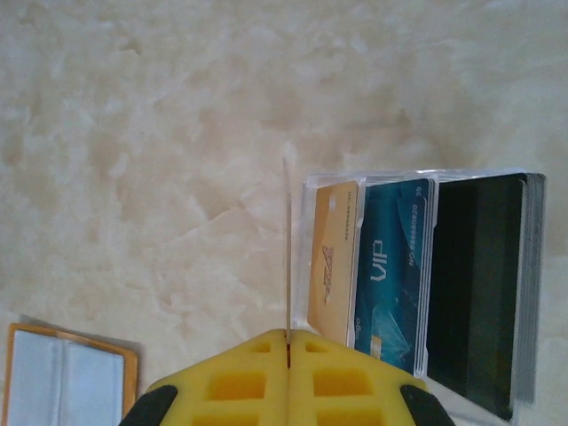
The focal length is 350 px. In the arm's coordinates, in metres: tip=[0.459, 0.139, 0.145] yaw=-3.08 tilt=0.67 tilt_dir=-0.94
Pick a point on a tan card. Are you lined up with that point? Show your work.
Tan card: at (335, 257)
Spot straight below the gripper: (354, 304)
Offset right in the image ≈ -0.012 m
Offset up in the image ≈ 0.023 m
Image right, in the arm's axes = (cos(yaw), sin(yaw)) = (cos(-3.08), sin(-3.08)) = (-0.998, -0.062)
Image up, in the arm's axes = (-sin(yaw), cos(yaw)) = (0.062, -0.998)
Move = offset right * image right + offset up * image up = -0.012 * (-0.998, -0.062) + 0.023 * (0.062, -0.998) = (0.013, -0.022) m
New position = tip + move = (0.459, 0.139) + (0.013, -0.022) = (0.472, 0.117) m
Length of the move = sqrt(0.013^2 + (-0.022)^2) = 0.026 m
Lined up (within 0.02 m)? 0.026 >= 0.02, so no
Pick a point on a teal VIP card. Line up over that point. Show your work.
Teal VIP card: at (390, 266)
Spot straight below the gripper: (354, 304)
Offset right in the image ≈ 0.018 m
Offset up in the image ≈ 0.019 m
Image right, in the arm's axes = (cos(yaw), sin(yaw)) = (cos(-3.08), sin(-3.08)) = (-0.998, -0.062)
Image up, in the arm's axes = (-sin(yaw), cos(yaw)) = (0.062, -0.998)
Move = offset right * image right + offset up * image up = 0.018 * (-0.998, -0.062) + 0.019 * (0.062, -0.998) = (-0.017, -0.020) m
New position = tip + move = (0.459, 0.139) + (-0.017, -0.020) = (0.442, 0.119) m
Length of the move = sqrt((-0.017)^2 + (-0.020)^2) = 0.026 m
Lined up before moving (within 0.02 m)? 0.026 >= 0.02, so no
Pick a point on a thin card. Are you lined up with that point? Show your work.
Thin card: at (287, 248)
Spot straight below the gripper: (354, 304)
Offset right in the image ≈ -0.052 m
Offset up in the image ≈ 0.028 m
Image right, in the arm's axes = (cos(yaw), sin(yaw)) = (cos(-3.08), sin(-3.08)) = (-0.998, -0.062)
Image up, in the arm's axes = (-sin(yaw), cos(yaw)) = (0.062, -0.998)
Move = offset right * image right + offset up * image up = -0.052 * (-0.998, -0.062) + 0.028 * (0.062, -0.998) = (0.054, -0.025) m
New position = tip + move = (0.459, 0.139) + (0.054, -0.025) = (0.513, 0.114) m
Length of the move = sqrt(0.054^2 + (-0.025)^2) = 0.060 m
Lined up (within 0.02 m)? 0.060 >= 0.02, so no
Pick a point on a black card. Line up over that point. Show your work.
Black card: at (475, 284)
Spot straight below the gripper: (354, 304)
Offset right in the image ≈ 0.053 m
Offset up in the image ≈ 0.012 m
Image right, in the arm's axes = (cos(yaw), sin(yaw)) = (cos(-3.08), sin(-3.08)) = (-0.998, -0.062)
Image up, in the arm's axes = (-sin(yaw), cos(yaw)) = (0.062, -0.998)
Move = offset right * image right + offset up * image up = 0.053 * (-0.998, -0.062) + 0.012 * (0.062, -0.998) = (-0.052, -0.015) m
New position = tip + move = (0.459, 0.139) + (-0.052, -0.015) = (0.407, 0.124) m
Length of the move = sqrt((-0.052)^2 + (-0.015)^2) = 0.054 m
Lined up before moving (within 0.02 m)? 0.054 >= 0.02, so no
